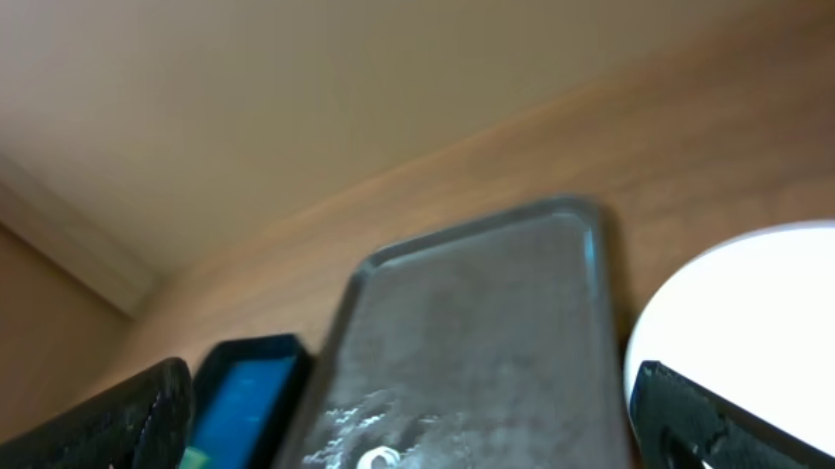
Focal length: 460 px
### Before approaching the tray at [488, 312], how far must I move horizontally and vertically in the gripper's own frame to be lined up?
You'd move 66 mm right and 180 mm down.

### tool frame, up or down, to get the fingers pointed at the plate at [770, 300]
It's down in the gripper's frame.

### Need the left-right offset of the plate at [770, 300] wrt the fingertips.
That's 211 mm right.

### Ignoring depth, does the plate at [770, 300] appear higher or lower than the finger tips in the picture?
The plate at [770, 300] is higher in the picture.

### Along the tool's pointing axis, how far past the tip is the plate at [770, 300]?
153 mm along the approach axis.

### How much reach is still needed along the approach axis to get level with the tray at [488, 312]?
Something like 265 mm.

